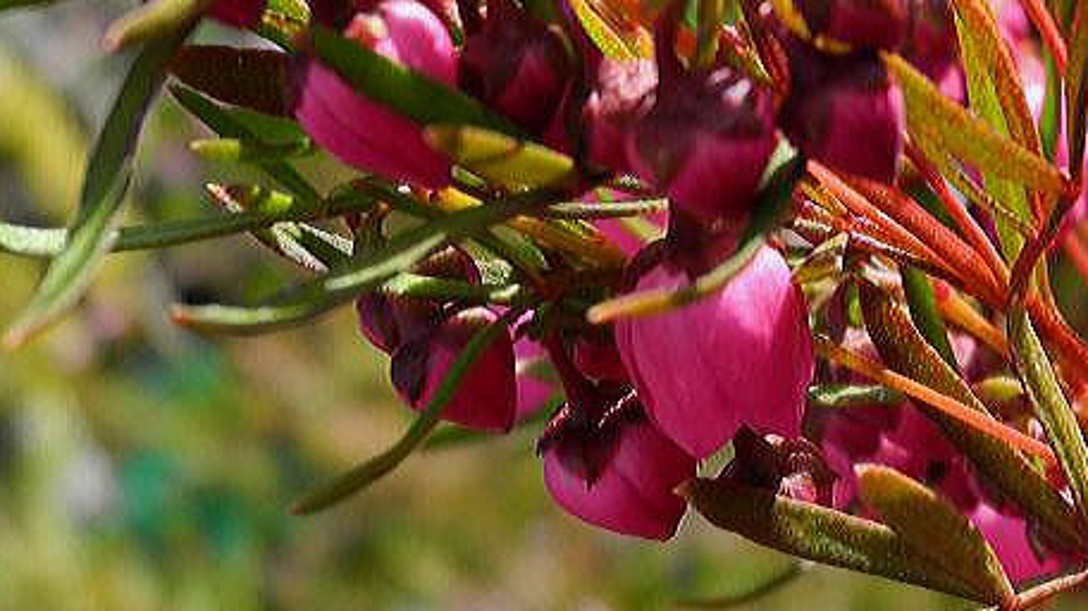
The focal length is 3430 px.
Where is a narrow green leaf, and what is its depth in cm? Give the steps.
Pixel: (99, 192)
Opposite edges: (15, 347), (168, 32)
Apparent span = sqrt((168 - 15)^2 + (347 - 32)^2) = 350 px
Actual span: about 1.8 cm
Distance from the camera = focal length * actual span / apparent span = 3430 * 1.8 / 350 = 17.6 cm
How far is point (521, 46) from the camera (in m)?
0.185
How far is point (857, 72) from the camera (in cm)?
17.9
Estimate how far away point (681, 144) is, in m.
0.176
